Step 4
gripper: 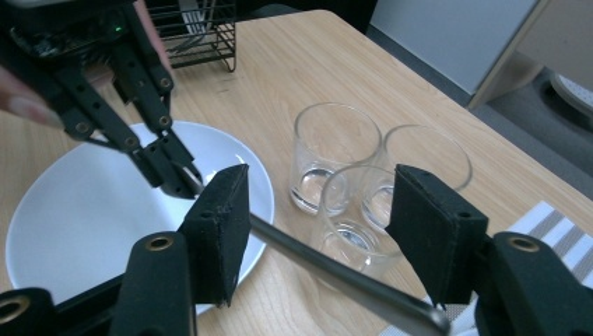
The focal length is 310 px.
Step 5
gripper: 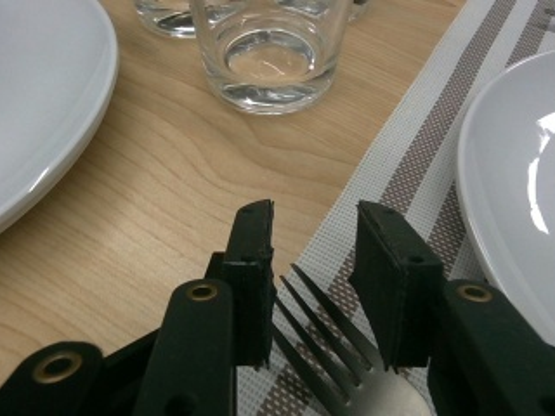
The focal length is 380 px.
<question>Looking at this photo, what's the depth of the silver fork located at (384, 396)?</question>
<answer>Its depth is about 110mm.</answer>
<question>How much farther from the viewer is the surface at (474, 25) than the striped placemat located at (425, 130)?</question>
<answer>The gap is 48mm.</answer>
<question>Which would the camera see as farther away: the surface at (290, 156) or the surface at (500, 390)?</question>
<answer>The surface at (290, 156) is deeper.</answer>
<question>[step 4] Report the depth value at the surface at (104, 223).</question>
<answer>256mm, roughly.</answer>
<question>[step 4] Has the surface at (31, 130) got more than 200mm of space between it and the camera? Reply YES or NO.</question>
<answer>YES</answer>
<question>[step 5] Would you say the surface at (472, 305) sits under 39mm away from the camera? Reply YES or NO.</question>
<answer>NO</answer>
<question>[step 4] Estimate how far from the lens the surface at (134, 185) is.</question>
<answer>I'd estimate 284mm.</answer>
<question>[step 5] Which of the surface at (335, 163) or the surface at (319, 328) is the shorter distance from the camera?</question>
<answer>Should be the surface at (319, 328).</answer>
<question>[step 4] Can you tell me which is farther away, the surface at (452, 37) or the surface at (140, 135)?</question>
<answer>The farther one is the surface at (452, 37).</answer>
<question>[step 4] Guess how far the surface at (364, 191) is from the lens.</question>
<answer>274mm or so.</answer>
